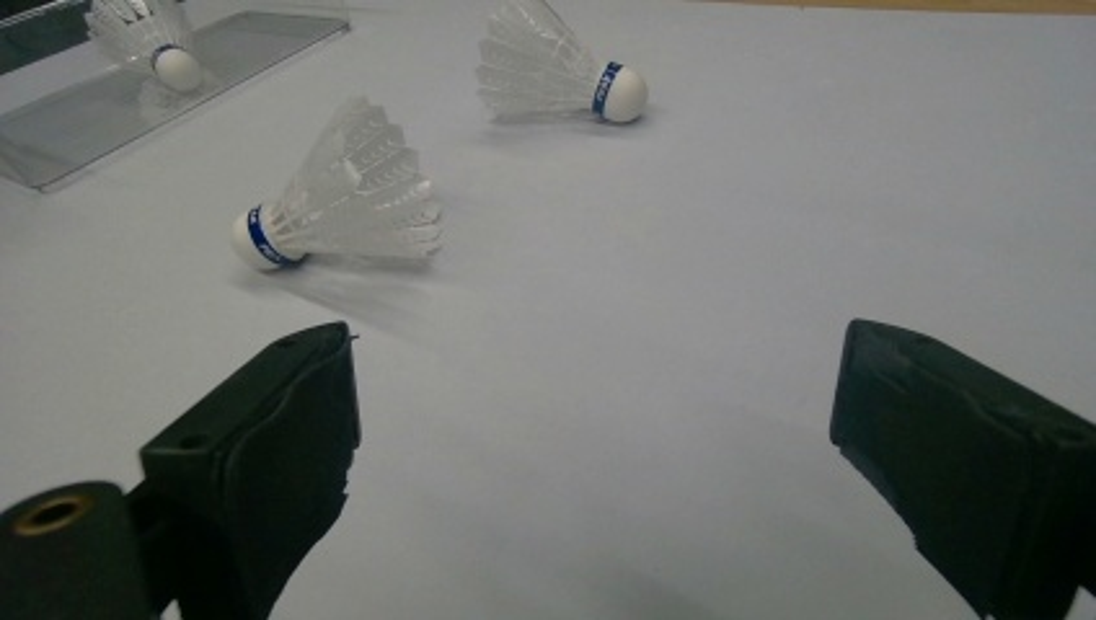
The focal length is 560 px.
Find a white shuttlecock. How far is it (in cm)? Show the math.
Position in the image: (541, 76)
Edges: (483, 55), (622, 64)
Span in pixels = √((622 - 483)² + (64 - 55)²) = 139 px
Real span ≈ 6.8 cm
Depth = focal length × real span / span in pixels = 560 × 6.8 / 139 = 27.4 cm
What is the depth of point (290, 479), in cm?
7.1
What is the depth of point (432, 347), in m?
0.19
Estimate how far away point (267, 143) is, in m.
0.32
